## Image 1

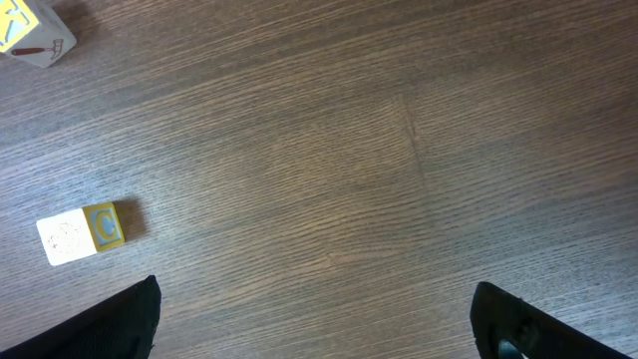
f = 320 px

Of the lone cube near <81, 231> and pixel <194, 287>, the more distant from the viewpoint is pixel <194, 287>.
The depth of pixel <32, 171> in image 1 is 223mm.
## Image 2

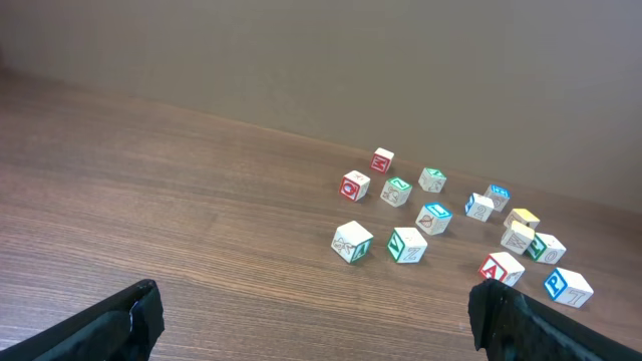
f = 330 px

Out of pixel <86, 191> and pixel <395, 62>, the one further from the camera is pixel <395, 62>.
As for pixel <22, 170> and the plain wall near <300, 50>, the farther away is the plain wall near <300, 50>.
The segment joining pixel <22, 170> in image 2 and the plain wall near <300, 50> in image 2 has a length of 404mm.
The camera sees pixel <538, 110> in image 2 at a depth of 584mm.
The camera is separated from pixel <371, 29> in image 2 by 522mm.
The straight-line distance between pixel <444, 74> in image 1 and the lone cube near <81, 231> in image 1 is 252mm.
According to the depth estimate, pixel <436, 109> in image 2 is 588mm from the camera.
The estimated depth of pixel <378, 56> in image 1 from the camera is 218mm.
